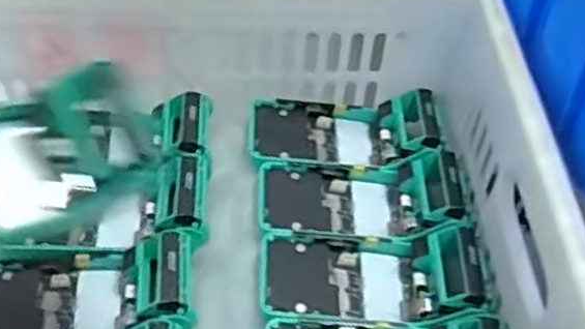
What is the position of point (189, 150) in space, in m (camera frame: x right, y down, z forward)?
(-0.086, -0.012, 0.609)

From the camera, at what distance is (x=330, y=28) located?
612 mm

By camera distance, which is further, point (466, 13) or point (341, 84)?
point (341, 84)

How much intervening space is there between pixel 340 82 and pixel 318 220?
13.8 centimetres

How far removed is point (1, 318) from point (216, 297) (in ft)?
0.521

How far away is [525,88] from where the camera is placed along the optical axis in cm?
48.6

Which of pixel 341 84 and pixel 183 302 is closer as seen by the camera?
pixel 183 302

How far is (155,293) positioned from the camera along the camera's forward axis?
52.1 centimetres

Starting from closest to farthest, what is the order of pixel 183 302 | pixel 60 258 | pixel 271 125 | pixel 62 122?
pixel 62 122 < pixel 183 302 < pixel 60 258 < pixel 271 125

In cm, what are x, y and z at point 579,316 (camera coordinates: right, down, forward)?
(15.9, 8.4, 39.5)

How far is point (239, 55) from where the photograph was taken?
2.045 ft

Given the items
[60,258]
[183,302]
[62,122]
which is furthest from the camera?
[60,258]

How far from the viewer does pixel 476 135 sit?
1.913 feet

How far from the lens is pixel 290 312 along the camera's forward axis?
0.531 metres

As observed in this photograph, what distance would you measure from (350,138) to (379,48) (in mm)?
89

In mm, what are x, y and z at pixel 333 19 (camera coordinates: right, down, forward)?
(35, -122, 606)

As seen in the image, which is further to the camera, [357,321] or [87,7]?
[87,7]

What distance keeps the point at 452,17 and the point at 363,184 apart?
0.528 feet

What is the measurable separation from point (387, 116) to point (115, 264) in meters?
0.272

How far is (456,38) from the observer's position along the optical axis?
0.615 m

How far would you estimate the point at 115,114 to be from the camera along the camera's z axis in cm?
40.4

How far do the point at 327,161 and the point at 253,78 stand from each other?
99mm

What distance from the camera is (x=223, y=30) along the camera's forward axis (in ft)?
1.985
